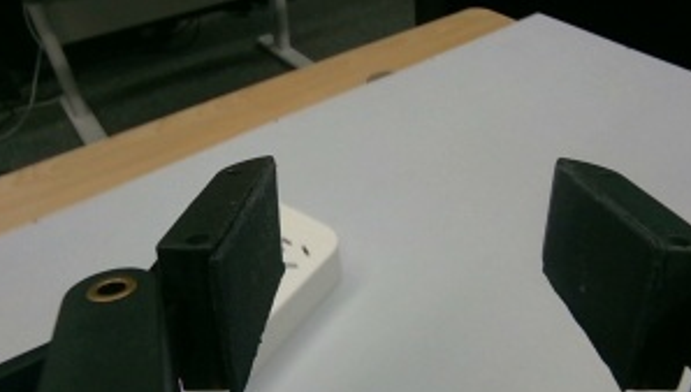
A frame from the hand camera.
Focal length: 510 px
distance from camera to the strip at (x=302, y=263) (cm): 29.0
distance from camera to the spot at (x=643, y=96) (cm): 49.5
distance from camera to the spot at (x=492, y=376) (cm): 26.9
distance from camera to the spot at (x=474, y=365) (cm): 27.5
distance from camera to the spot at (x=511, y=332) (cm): 29.0
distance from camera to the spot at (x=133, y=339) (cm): 6.4
